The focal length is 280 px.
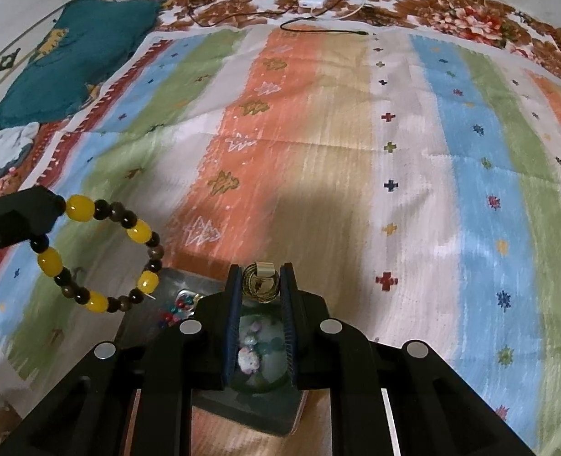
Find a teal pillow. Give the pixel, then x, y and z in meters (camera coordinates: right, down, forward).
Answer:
[79, 55], at (-0.516, -0.437, 0.481)

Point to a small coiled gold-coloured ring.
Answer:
(260, 287)

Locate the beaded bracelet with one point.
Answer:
(107, 247)

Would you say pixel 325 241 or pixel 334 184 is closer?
pixel 325 241

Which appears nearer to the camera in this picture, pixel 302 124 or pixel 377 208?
pixel 377 208

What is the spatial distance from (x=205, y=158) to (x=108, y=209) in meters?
0.25

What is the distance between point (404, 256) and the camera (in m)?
0.25

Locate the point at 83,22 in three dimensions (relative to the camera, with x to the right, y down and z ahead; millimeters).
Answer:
(-639, -661, 550)

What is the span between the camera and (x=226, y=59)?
1.585 feet

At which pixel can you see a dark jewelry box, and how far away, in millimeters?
[257, 406], 196 millimeters

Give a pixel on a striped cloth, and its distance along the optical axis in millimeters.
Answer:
(403,165), 301 millimeters

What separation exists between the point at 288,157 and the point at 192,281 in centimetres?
19.3

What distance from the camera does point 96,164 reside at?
0.37 meters

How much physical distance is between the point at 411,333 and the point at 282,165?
9.05 inches

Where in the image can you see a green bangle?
(262, 354)

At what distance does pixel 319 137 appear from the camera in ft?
1.12

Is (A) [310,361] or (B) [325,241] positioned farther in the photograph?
(B) [325,241]

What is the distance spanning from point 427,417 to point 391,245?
226mm

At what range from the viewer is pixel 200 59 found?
50.4cm

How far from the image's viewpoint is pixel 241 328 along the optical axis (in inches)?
9.05

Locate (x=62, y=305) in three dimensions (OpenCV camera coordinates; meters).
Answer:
(-0.256, 0.098, 0.249)

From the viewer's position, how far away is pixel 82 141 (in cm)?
41.1

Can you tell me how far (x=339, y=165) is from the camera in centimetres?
31.7
